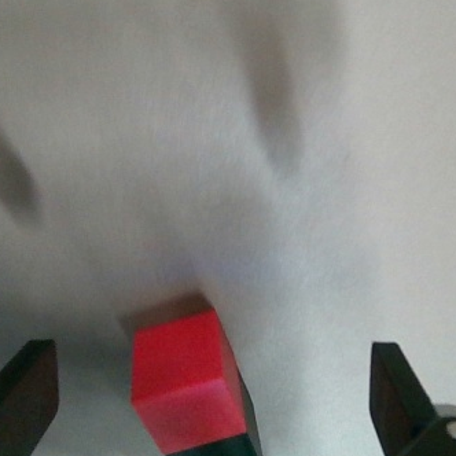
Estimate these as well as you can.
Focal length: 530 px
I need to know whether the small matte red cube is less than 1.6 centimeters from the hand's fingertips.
Nope.
